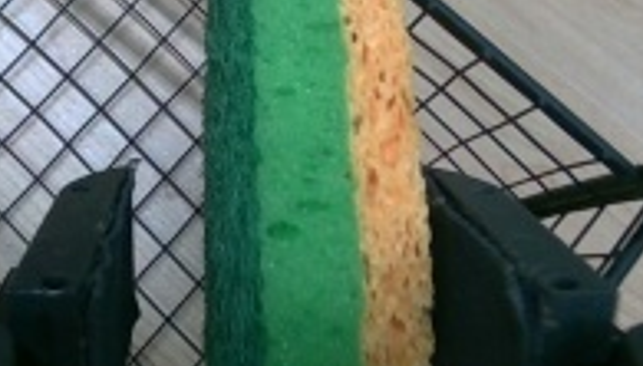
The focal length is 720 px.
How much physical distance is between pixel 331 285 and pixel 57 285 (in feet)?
0.096

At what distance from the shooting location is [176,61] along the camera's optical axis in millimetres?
194

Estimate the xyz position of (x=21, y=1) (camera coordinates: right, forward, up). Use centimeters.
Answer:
(-8.3, 18.9, 5.1)

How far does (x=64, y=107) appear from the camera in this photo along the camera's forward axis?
0.186 m

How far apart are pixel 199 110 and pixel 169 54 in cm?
1.8

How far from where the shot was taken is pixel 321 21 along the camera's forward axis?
0.290 ft

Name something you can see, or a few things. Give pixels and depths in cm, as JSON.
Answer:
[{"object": "green-and-orange sponge", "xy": [318, 229], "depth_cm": 8.0}]

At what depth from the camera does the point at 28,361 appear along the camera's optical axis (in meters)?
0.068

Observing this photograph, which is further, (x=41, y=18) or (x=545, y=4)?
(x=545, y=4)

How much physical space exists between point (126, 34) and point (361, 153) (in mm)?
129

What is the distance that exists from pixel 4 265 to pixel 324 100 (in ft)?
0.412

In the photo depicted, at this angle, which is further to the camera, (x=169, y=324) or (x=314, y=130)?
(x=169, y=324)

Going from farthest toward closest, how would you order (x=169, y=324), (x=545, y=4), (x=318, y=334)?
(x=545, y=4) → (x=169, y=324) → (x=318, y=334)

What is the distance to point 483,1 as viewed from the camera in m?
0.214

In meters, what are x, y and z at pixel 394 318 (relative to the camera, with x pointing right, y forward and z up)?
(0.008, 0.081, -0.015)

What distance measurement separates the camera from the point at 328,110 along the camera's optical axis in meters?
0.084

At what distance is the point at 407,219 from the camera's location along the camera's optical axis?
0.084m

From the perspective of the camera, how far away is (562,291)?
0.071m
